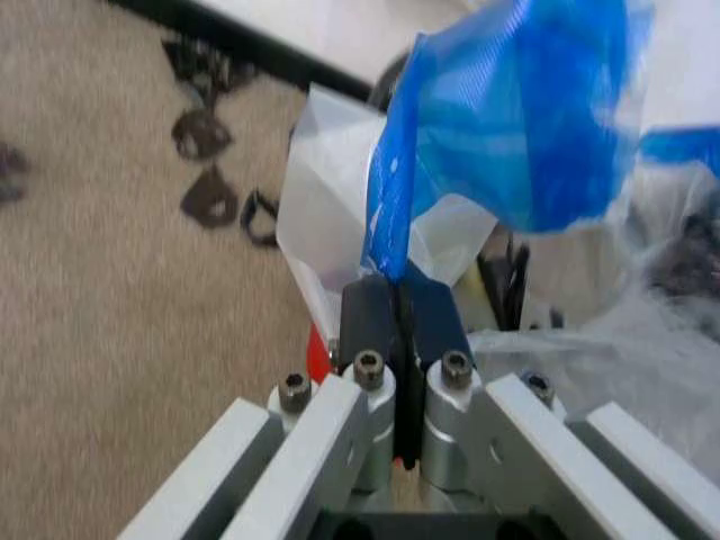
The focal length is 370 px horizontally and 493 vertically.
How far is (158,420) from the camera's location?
1.158ft

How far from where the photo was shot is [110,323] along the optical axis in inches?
14.46

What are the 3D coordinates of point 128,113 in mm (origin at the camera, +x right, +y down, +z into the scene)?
(-294, -154, 460)

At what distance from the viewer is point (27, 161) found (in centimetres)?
39.3

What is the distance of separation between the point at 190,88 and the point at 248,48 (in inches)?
3.73

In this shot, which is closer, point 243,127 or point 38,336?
point 38,336

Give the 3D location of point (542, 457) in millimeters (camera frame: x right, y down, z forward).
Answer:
(32, 24, 63)

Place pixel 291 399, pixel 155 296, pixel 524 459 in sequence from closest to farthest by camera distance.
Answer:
1. pixel 524 459
2. pixel 291 399
3. pixel 155 296

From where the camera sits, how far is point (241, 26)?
515 mm

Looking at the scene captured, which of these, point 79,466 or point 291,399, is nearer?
point 291,399

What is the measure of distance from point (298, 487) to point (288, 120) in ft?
1.753

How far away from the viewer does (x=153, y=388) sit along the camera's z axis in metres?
0.361

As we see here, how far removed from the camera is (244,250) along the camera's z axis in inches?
17.85

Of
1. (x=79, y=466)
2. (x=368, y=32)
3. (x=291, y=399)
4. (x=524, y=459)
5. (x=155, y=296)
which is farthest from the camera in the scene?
(x=368, y=32)

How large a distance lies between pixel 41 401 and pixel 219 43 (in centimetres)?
40.5

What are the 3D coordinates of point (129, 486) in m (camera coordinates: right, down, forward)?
(-0.207, 0.144, 0.326)

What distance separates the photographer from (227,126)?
0.508m

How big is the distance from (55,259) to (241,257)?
18.4cm

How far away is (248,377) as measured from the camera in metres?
0.397

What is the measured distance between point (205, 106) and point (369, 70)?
0.240m

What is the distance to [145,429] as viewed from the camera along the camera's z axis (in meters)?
0.347

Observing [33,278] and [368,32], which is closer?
[33,278]

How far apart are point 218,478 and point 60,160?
0.481m
